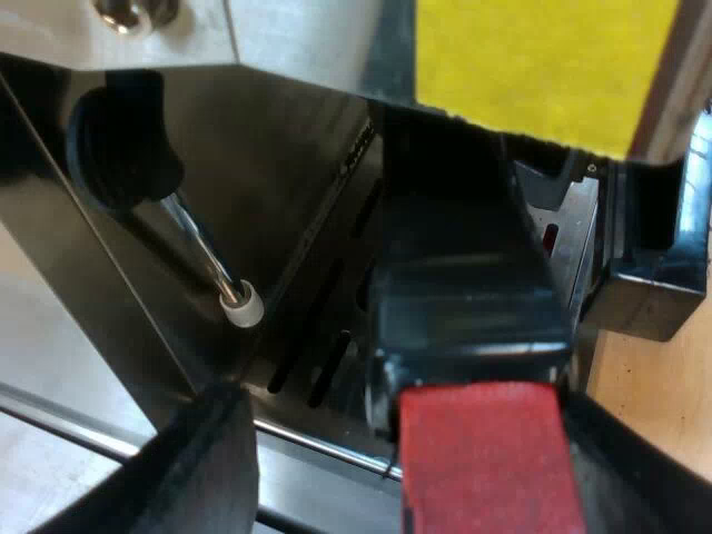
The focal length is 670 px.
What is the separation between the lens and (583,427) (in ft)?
0.312

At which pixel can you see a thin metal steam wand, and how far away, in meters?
(205,261), 0.206 meters

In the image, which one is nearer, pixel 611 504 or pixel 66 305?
pixel 611 504

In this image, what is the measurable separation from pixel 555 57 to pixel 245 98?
14.7cm

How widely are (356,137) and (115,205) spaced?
0.582 ft

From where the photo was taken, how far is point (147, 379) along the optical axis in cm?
20.5

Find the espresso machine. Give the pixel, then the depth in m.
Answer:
[300,33], 0.086 m

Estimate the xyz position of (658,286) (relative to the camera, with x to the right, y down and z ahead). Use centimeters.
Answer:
(5.7, 0.0, 13.2)

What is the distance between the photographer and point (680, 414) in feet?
0.974

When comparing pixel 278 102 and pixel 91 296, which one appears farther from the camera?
pixel 278 102

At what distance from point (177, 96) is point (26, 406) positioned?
136 mm

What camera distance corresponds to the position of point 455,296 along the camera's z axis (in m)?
0.079

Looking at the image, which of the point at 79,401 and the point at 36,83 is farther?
the point at 79,401

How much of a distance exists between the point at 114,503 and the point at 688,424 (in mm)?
275

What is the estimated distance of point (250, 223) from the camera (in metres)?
0.231

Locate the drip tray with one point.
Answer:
(323, 373)

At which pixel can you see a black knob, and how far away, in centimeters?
(118, 139), 14.6 centimeters

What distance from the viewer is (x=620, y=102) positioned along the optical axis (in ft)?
0.240

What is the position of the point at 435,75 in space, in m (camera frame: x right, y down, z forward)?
(0.008, -0.025, 0.082)

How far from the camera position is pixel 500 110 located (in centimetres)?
8.1

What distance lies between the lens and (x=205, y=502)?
0.095 m
